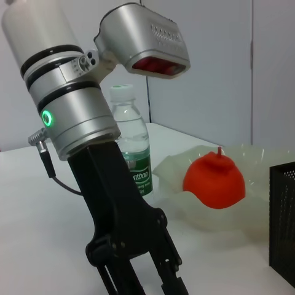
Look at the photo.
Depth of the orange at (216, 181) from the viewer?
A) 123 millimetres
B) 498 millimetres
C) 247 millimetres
B
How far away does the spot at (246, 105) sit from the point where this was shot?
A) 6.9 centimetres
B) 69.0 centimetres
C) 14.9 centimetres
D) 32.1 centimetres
B
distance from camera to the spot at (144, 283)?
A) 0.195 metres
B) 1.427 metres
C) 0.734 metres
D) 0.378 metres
D
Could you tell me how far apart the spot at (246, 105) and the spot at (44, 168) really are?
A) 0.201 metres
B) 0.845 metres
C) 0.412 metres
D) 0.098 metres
C
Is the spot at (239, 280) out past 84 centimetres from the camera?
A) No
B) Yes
A
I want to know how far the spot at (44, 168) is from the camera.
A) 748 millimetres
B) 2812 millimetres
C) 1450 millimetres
A
